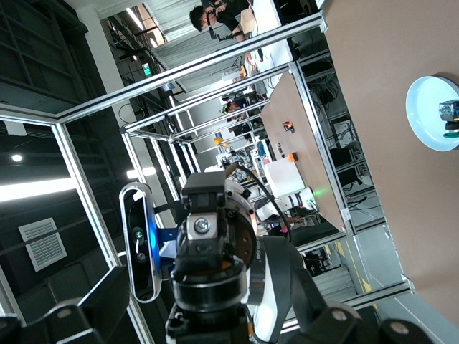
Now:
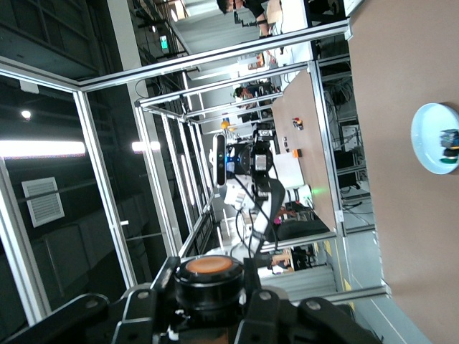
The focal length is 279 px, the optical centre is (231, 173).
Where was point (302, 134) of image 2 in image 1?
[294, 137]
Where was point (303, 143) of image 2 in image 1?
[297, 146]
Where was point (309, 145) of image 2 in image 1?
[303, 147]
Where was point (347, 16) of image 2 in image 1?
[319, 8]
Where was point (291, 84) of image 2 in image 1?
[276, 89]
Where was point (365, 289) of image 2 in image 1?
[386, 287]
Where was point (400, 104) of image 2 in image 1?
[389, 86]
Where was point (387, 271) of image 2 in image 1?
[406, 265]
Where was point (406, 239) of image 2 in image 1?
[420, 227]
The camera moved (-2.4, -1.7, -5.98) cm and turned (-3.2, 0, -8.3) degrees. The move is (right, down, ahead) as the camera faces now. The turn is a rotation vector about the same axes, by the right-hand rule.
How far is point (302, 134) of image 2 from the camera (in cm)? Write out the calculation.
Same point in image 1: (294, 137)
Lens distortion: small
Corrected for the turn = (294, 137) rotated by (3.2, 0, 8.3) degrees = (300, 131)
Parallax in y = 131 - 134 = -3 px, too small to triangulate
Estimated depth ≈ 240.3 cm
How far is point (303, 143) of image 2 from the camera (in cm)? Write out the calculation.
Same point in image 1: (297, 146)
Lens distortion: small
Corrected for the turn = (297, 146) rotated by (3.2, 0, 8.3) degrees = (302, 140)
Parallax in y = 140 - 143 = -3 px, too small to triangulate
Estimated depth ≈ 244.1 cm
